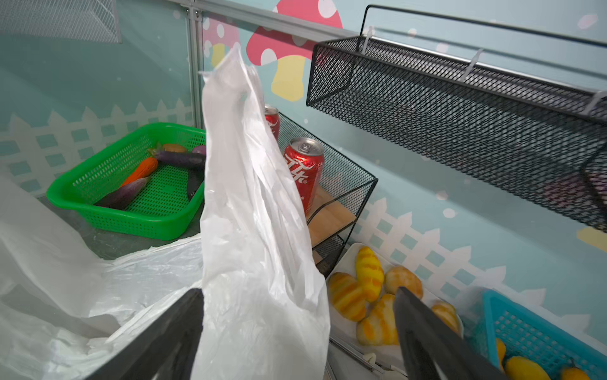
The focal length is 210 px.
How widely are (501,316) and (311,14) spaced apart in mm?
685

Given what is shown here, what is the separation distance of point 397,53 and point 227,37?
0.49 metres

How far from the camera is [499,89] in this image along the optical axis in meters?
0.30

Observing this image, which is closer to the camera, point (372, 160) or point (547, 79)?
point (547, 79)

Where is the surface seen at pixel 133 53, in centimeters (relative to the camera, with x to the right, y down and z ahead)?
(-44.3, -32.1, 57.0)

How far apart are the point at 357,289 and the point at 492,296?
25.3 cm

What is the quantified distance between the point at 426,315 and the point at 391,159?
426 mm

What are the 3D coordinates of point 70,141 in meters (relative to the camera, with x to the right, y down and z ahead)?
(-0.588, -0.097, 0.547)

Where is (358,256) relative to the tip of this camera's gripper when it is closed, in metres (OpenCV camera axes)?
(0.146, 0.119, 0.420)

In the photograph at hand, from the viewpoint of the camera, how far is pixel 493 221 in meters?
0.39

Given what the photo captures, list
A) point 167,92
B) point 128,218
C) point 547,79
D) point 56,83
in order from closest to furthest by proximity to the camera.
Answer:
point 547,79, point 128,218, point 56,83, point 167,92

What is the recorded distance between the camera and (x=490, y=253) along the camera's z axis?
0.41 m

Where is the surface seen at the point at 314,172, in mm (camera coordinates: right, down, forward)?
(24, -12, 314)

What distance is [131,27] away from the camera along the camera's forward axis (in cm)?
54.3

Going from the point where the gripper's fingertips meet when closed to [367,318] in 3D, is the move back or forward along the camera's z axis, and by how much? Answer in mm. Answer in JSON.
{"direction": "forward", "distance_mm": 311}

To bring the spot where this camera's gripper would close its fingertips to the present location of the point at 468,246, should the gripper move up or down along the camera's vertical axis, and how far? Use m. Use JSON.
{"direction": "down", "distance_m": 0.072}

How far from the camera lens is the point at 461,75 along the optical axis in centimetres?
32.0

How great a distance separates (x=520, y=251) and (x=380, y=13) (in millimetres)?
474

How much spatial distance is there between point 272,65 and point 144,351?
1.959ft

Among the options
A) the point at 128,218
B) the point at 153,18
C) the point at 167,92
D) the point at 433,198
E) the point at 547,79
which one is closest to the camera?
the point at 547,79

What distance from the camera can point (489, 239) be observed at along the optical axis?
402mm

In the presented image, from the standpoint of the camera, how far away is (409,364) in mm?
82

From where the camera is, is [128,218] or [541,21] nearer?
[541,21]

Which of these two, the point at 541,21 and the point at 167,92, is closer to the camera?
the point at 541,21

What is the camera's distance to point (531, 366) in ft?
1.21

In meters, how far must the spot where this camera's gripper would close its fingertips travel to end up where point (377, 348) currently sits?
0.40

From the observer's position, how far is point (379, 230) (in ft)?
1.74
